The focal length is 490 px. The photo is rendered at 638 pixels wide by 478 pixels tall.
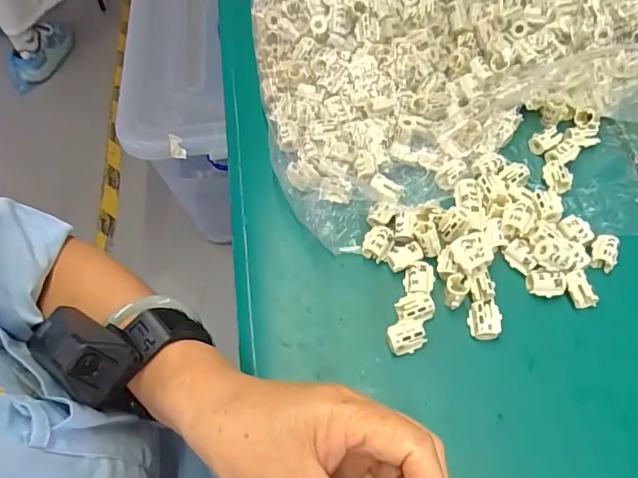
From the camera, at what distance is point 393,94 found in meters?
0.38

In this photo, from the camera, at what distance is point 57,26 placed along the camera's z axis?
163.9 cm

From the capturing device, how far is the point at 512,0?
407 millimetres

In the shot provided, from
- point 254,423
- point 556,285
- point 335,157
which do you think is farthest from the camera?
point 335,157

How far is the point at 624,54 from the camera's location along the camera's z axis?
368 millimetres

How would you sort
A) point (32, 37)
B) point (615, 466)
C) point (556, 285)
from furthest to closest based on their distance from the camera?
1. point (32, 37)
2. point (556, 285)
3. point (615, 466)

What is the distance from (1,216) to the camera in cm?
29.2

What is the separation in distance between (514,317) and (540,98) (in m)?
0.18

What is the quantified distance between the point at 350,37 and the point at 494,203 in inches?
7.12

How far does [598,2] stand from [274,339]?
36.8 centimetres

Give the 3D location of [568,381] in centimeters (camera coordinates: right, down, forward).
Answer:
(15.1, 8.6, 28.3)

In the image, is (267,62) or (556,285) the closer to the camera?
(556,285)

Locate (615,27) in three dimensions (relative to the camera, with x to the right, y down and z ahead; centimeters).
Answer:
(23.7, -16.8, 38.7)

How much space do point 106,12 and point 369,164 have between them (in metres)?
1.79

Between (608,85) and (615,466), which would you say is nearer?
(615,466)

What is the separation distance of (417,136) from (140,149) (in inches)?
25.79

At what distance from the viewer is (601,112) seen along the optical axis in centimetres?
38.3

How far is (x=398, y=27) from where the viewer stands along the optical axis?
40.3 cm

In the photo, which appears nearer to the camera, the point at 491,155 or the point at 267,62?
the point at 491,155

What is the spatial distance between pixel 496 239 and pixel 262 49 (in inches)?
9.68

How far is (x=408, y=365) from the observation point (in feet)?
0.96

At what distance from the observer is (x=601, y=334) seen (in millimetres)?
298

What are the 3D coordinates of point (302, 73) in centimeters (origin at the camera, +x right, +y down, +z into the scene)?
(-1.2, -12.5, 38.0)
